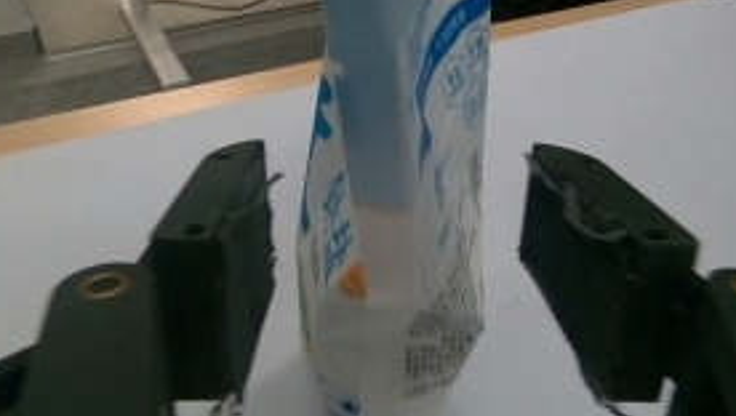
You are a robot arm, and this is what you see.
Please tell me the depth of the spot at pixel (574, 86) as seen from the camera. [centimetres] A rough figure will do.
41 cm
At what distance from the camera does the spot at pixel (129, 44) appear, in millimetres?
1556 mm
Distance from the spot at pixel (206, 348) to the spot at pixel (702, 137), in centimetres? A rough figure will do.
40 cm
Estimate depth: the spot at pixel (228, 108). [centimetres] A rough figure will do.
34 cm
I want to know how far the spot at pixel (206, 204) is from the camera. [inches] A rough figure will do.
3 in
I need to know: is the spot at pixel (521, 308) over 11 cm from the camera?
yes
